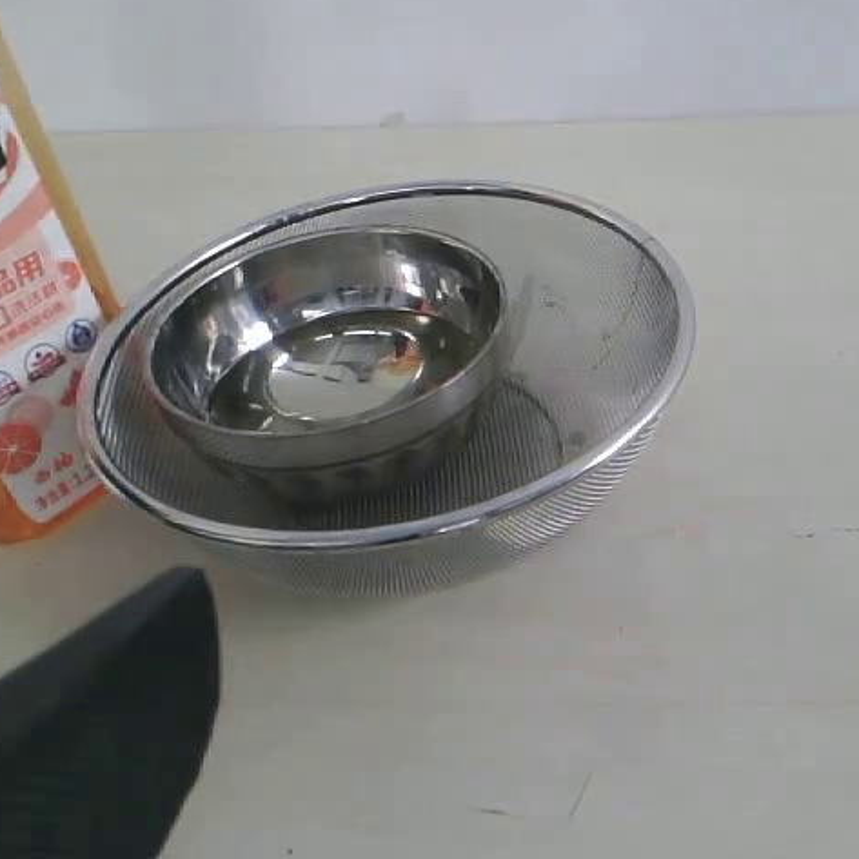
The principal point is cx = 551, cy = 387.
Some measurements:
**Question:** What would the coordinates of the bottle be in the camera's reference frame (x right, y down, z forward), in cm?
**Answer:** (-18.6, -3.1, 33.1)

